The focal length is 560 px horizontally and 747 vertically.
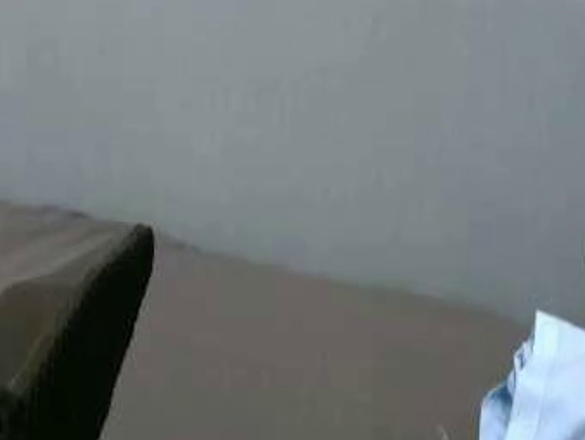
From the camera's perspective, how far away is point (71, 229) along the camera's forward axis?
2.750 ft

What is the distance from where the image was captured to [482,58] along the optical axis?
2.395 ft

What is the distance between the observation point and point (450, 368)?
63.4 centimetres

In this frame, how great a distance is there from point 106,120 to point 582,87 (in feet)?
2.19

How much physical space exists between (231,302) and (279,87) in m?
0.24

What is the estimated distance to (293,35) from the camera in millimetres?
779

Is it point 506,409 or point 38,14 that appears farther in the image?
point 38,14

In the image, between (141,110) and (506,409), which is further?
(141,110)

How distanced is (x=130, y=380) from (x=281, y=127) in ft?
1.17

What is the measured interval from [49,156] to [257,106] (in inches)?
13.29

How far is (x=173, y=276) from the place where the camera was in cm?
75.1

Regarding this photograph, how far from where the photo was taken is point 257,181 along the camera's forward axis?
2.731 ft

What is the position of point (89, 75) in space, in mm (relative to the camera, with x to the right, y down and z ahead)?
(-298, -158, 850)

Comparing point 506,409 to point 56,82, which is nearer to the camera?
point 506,409

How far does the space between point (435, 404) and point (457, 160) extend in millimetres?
287

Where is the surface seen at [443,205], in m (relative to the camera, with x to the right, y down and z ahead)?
(0.212, -0.015, 0.773)

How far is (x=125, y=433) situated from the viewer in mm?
506

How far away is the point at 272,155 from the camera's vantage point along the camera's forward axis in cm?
81.9

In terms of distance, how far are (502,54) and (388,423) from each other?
0.40 meters

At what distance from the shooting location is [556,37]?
0.71 metres

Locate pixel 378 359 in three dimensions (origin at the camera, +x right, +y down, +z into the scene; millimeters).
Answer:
(99, 120, 635)
